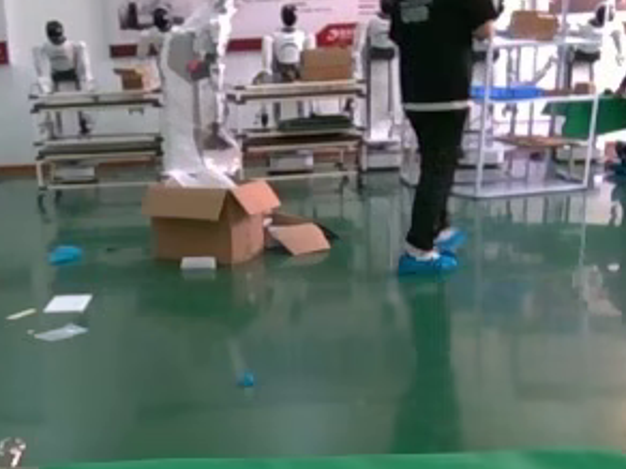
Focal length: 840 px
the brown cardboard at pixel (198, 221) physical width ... 34.8 centimeters.
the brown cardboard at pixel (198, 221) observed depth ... 439.0 centimeters.
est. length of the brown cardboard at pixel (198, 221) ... 58.2 centimeters.
